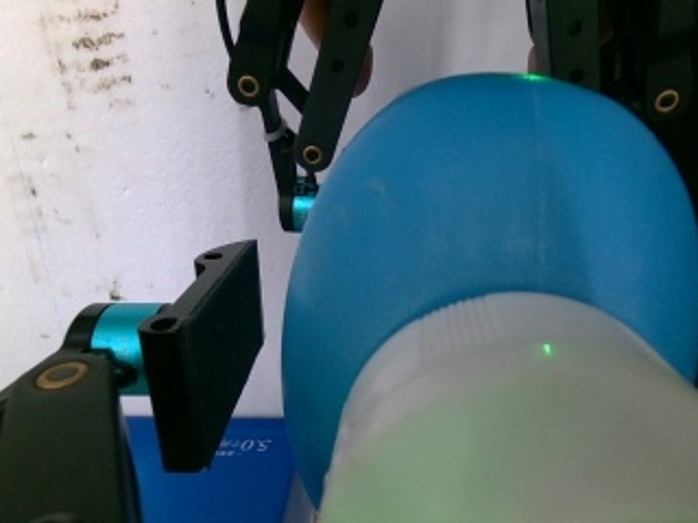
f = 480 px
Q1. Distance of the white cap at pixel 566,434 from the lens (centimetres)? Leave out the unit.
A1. 4.5

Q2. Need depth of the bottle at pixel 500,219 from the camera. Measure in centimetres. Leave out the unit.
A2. 6.7

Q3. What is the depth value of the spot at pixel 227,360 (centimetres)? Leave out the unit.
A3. 10.8

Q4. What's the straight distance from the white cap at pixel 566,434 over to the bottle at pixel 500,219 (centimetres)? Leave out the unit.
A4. 3.2

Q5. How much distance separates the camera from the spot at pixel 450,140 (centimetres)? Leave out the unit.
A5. 7.1

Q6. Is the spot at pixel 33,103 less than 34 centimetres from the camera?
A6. yes

